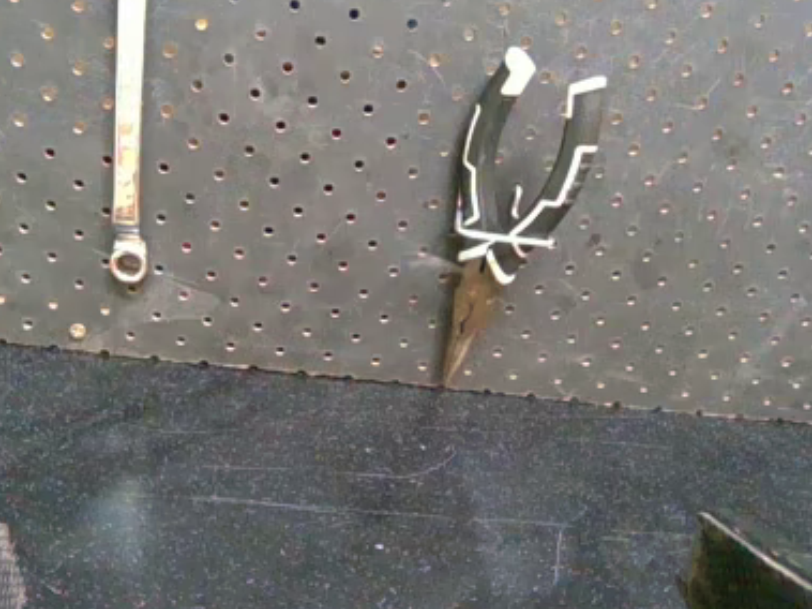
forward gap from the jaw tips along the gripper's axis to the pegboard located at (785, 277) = 28 centimeters
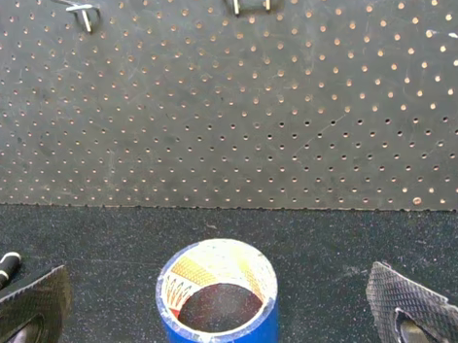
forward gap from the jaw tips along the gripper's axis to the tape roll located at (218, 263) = 13 centimeters
